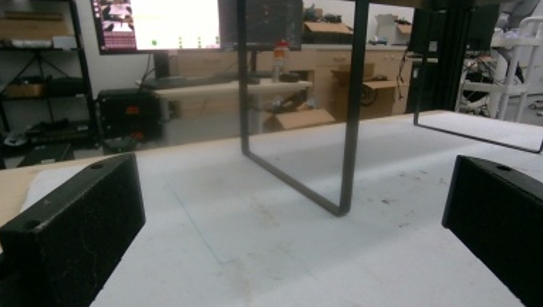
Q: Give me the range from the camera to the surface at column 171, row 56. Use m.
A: About 1.589 meters from the camera.
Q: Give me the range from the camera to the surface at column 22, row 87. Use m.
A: About 2.290 meters from the camera.
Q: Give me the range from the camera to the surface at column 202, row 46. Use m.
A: About 1.629 meters from the camera.
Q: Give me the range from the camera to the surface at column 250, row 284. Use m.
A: About 0.191 meters from the camera.
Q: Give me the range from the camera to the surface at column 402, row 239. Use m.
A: About 0.238 meters from the camera.
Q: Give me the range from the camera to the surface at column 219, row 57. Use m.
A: About 2.507 meters from the camera.
